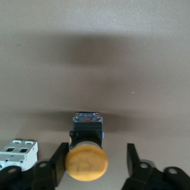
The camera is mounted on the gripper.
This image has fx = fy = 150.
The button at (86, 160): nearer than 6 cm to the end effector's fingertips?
yep
